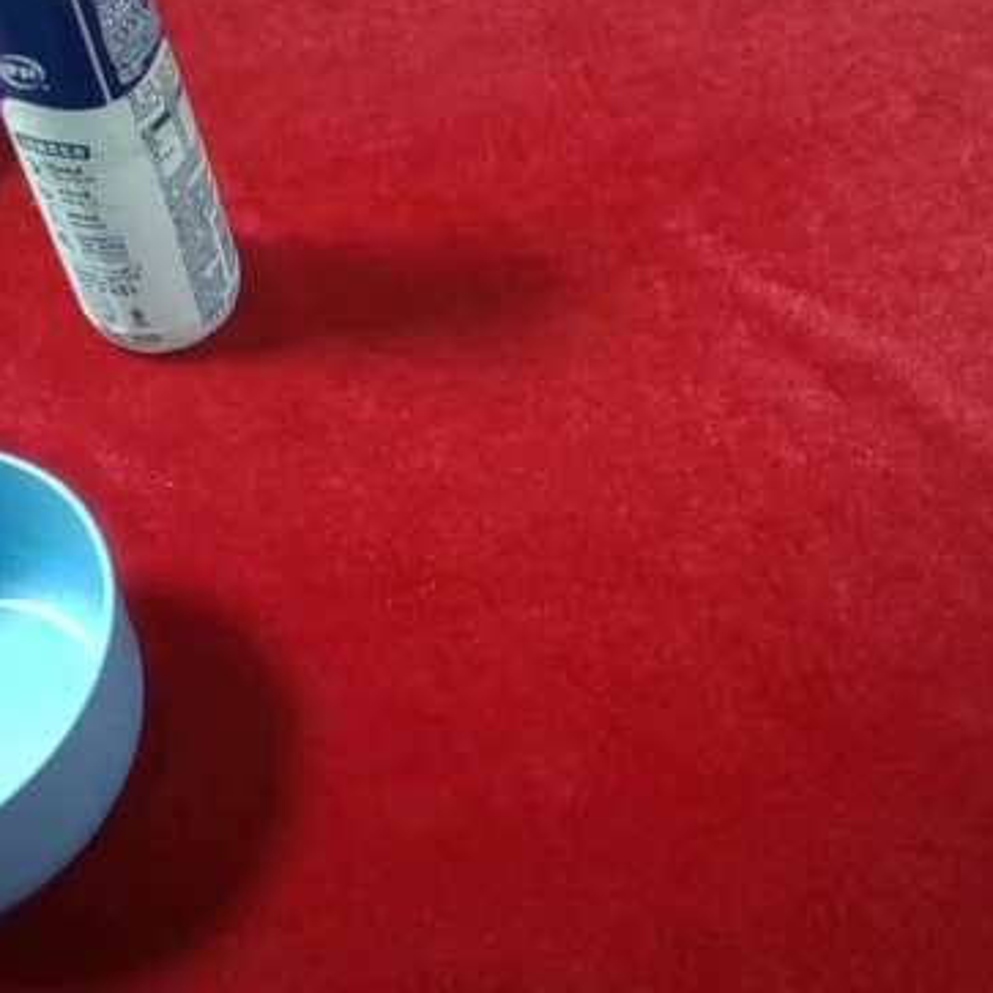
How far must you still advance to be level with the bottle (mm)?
317 millimeters along the approach axis.
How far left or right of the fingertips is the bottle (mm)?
Roughly 82 millimeters left.
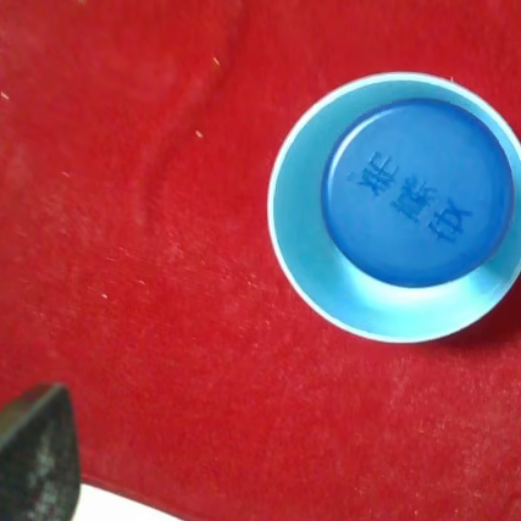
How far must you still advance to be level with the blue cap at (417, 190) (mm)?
80 millimeters along the approach axis.
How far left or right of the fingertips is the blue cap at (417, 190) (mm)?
Roughly 18 millimeters right.
